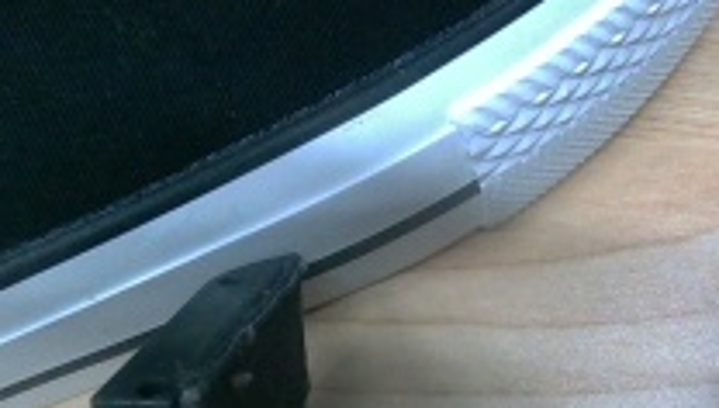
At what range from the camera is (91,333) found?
0.098 meters

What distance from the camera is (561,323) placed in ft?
0.352

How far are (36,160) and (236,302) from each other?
0.028 m

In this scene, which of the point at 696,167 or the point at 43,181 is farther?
the point at 696,167

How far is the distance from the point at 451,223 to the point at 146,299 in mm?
43

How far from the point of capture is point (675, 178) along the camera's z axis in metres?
0.119

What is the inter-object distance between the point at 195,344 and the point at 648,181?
0.080 m

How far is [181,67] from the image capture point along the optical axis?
0.092 metres

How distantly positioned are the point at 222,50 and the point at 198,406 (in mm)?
45

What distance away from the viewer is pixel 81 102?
89 millimetres

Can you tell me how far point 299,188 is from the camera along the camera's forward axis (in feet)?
0.317

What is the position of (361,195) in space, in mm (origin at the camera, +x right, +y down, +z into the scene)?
(1, -1, 100)

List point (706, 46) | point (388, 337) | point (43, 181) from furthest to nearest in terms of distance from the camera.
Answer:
point (706, 46) > point (388, 337) > point (43, 181)

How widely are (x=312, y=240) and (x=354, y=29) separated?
28 mm

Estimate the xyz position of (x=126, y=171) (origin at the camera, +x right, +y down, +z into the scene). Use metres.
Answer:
(-0.026, -0.003, 0.091)

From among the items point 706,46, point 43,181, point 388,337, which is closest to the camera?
point 43,181

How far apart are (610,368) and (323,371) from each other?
4.1 centimetres

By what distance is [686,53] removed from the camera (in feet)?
0.434

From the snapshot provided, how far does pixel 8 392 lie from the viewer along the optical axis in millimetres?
101

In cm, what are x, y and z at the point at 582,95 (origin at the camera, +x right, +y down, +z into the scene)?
(3.3, -1.6, 11.0)

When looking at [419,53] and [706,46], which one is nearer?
[419,53]

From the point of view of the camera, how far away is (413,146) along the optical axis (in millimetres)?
99

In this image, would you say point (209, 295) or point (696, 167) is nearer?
point (209, 295)
